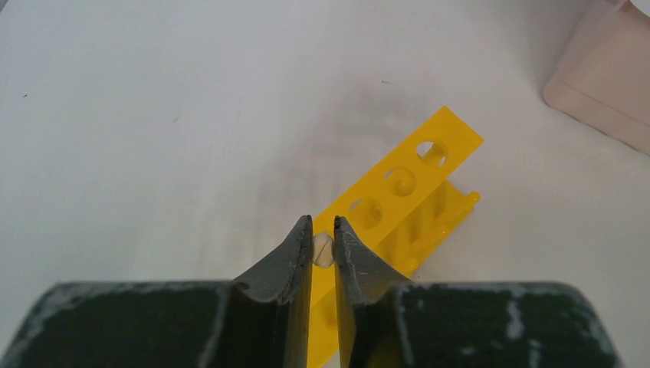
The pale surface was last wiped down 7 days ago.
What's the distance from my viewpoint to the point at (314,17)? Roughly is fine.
38 centimetres
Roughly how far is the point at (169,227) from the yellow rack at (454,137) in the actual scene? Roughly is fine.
25 centimetres
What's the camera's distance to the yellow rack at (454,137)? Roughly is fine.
23 centimetres
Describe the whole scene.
Two dark gripper fingers reach in from the bottom of the view, their tips close together above a yellow rack with a row of round holes. The rack sits at an angle on a plain, pale surface with a few small dark specks. Part of a pinkish-beige object is visible in the top right corner.
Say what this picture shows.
A dark two-fingered gripper is positioned over a yellow rack with round holes on a pale surface.
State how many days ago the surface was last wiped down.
The surface was last wiped down 7 days ago.
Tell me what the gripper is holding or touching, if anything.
A small whitish object appears to be between its fingertips.
